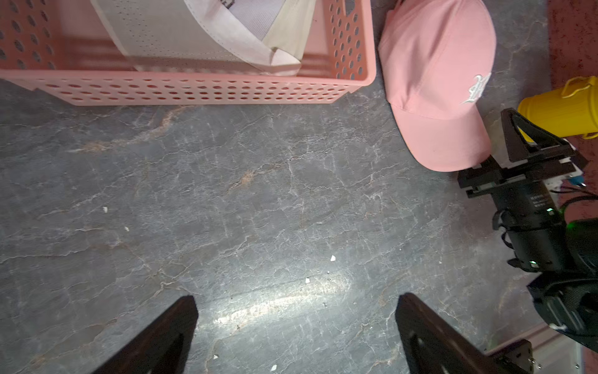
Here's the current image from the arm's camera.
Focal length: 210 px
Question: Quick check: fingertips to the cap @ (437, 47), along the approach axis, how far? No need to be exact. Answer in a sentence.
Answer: The gripper's remaining advance to be level with the cap @ (437, 47) is 0.26 meters.

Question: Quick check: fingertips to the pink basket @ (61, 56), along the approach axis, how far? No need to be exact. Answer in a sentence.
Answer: The gripper's remaining advance to be level with the pink basket @ (61, 56) is 0.19 meters.

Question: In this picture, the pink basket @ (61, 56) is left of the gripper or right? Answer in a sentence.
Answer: Relative to the end effector, the pink basket @ (61, 56) falls on the left.

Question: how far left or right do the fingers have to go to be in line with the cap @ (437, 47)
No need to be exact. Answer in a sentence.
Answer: Taken left-right from the claw, the cap @ (437, 47) is located 0.19 meters to the right.

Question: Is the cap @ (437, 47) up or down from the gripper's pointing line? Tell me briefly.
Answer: It's up.

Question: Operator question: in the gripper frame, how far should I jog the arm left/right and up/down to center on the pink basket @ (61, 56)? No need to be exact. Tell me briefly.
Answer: Shift 0.24 meters to the left and 0.10 meters up.

